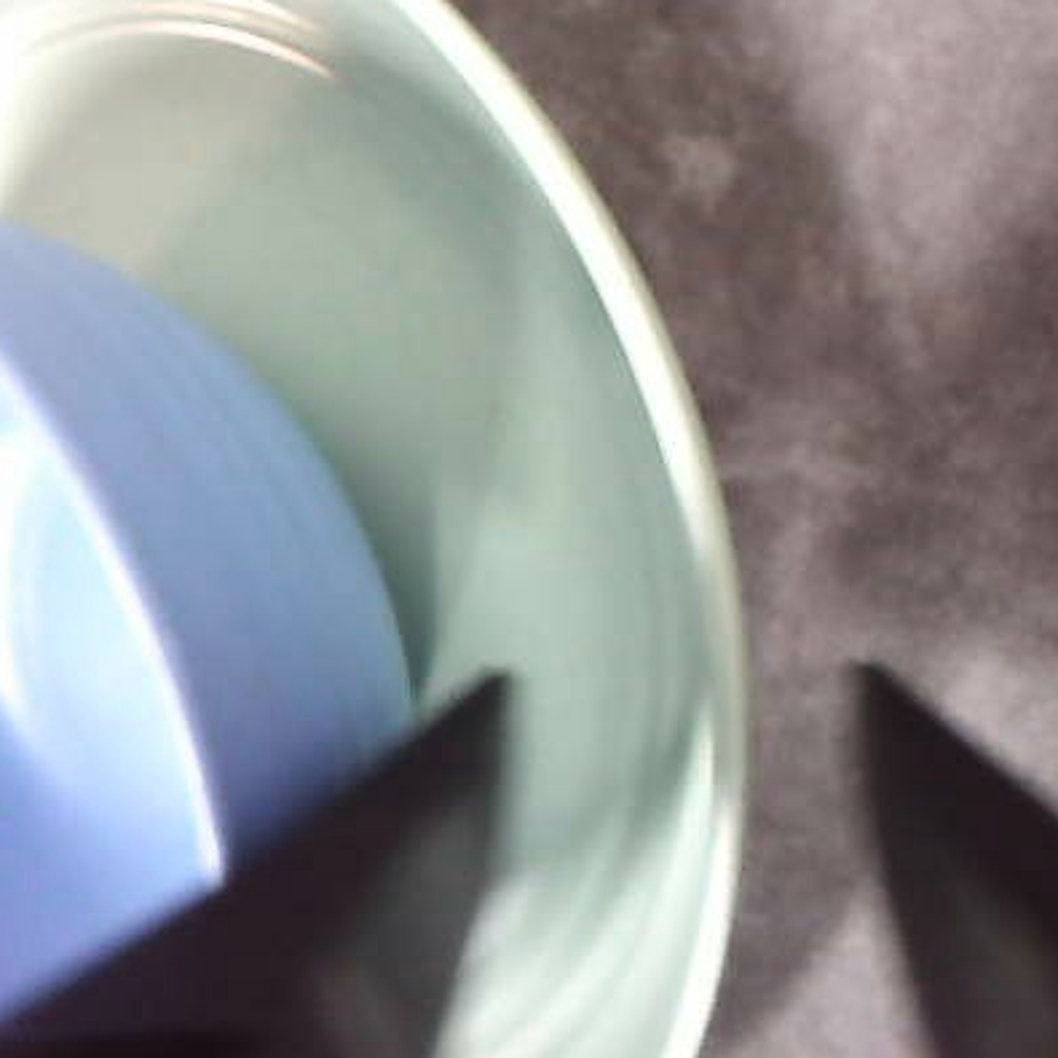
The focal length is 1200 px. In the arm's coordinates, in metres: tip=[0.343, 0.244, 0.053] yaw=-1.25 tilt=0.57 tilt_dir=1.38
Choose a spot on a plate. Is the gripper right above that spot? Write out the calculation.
Plate: at (523, 395)
Spot straight below the gripper: (704, 696)
Offset right in the picture ≈ -0.021 m
Offset up in the picture ≈ 0.031 m
Picture right, in the arm's axes = (cos(yaw), sin(yaw)) = (cos(-1.25), sin(-1.25)) = (0.315, -0.949)
Picture up, in the arm's axes = (-sin(yaw), cos(yaw)) = (0.949, 0.315)
Move = offset right × picture right + offset up × picture up = -0.021 × (0.315, -0.949) + 0.031 × (0.949, 0.315) = (0.023, 0.030) m
New position = tip + move = (0.343, 0.244) + (0.023, 0.030) = (0.366, 0.274) m
Distance to move = √(0.023² + 0.030²) = 0.038 m
Lined up (within 0.02 m)? 0.038 ≥ 0.02, so no
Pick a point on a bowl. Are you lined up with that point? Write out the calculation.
Bowl: at (12, 585)
Spot straight below the gripper: (704, 696)
Offset right in the picture ≈ -0.088 m
Offset up in the picture ≈ 0.005 m
Picture right, in the arm's axes = (cos(yaw), sin(yaw)) = (cos(-1.25), sin(-1.25)) = (0.315, -0.949)
Picture up, in the arm's axes = (-sin(yaw), cos(yaw)) = (0.949, 0.315)
Move = offset right × picture right + offset up × picture up = -0.088 × (0.315, -0.949) + 0.005 × (0.949, 0.315) = (-0.023, 0.085) m
New position = tip + move = (0.343, 0.244) + (-0.023, 0.085) = (0.320, 0.329) m
Distance to move = √((-0.023)² + 0.085²) = 0.088 m
Lined up (within 0.02 m)? 0.088 ≥ 0.02, so no
